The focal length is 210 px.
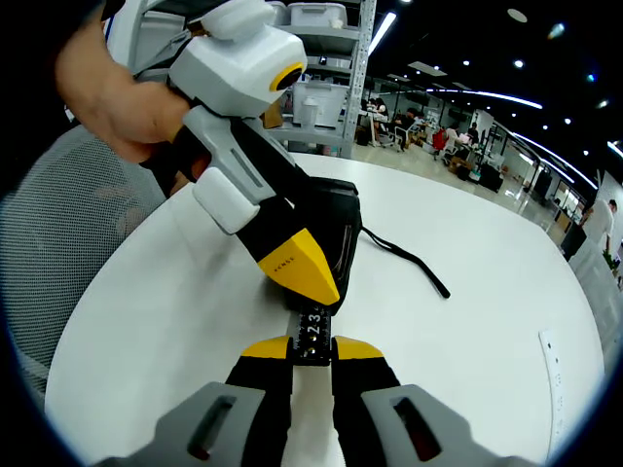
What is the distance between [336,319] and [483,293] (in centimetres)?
19.5

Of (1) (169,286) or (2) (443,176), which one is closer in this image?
(1) (169,286)

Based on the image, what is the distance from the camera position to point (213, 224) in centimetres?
23.0

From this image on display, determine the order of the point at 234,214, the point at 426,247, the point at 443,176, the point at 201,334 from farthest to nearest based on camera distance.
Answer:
the point at 443,176, the point at 426,247, the point at 201,334, the point at 234,214

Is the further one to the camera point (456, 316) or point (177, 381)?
point (456, 316)

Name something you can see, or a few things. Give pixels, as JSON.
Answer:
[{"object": "mesh chair", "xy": [58, 244]}]

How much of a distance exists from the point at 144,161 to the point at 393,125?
16.292 feet

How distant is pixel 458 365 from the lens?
12.2cm

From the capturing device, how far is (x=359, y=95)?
2.421 ft

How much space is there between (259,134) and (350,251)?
0.102 metres

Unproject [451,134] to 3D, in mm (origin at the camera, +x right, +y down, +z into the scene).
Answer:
(3316, -2604, 3665)

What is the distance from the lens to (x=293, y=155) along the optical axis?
0.460m

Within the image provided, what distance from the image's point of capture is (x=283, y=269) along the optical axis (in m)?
0.106

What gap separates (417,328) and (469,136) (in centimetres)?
569.0

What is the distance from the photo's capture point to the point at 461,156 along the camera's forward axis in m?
3.600

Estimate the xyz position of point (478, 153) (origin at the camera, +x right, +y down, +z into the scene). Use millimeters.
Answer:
(3803, -2065, 3298)

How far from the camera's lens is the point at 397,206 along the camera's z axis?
12.44 inches

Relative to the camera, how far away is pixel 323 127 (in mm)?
1057
